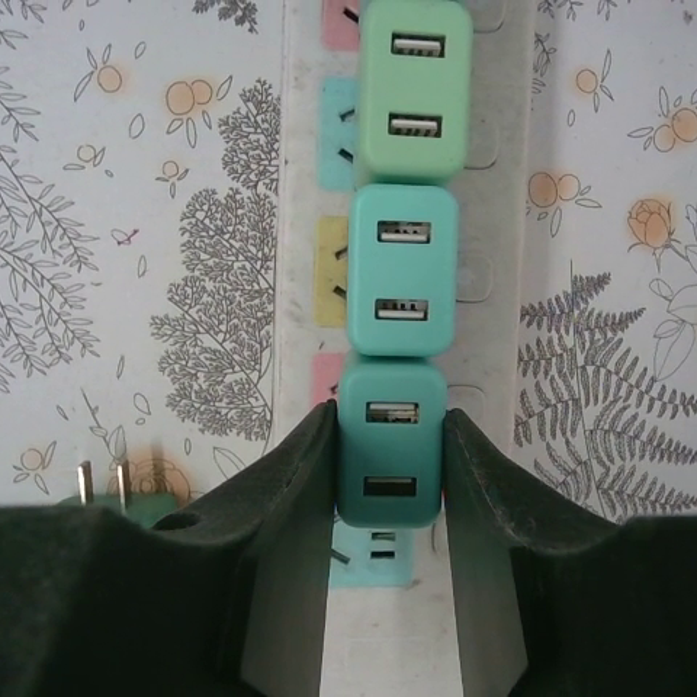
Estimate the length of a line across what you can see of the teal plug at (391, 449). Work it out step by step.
Real size ≈ 4.1 cm
Edges: (390, 528), (393, 361)
Apparent size = √((393 - 390)² + (528 - 361)²) = 167 px
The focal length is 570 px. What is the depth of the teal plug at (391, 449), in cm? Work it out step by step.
Distance from the camera = focal length · real size / apparent size = 570 · 4.1 / 167 = 14.0 cm
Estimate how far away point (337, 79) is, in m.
0.170
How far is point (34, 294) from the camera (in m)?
0.199
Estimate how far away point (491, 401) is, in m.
0.188
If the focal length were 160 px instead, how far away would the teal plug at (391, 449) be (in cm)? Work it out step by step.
Distance from the camera = focal length · real size / apparent size = 160 · 4.1 / 167 = 3.9 cm
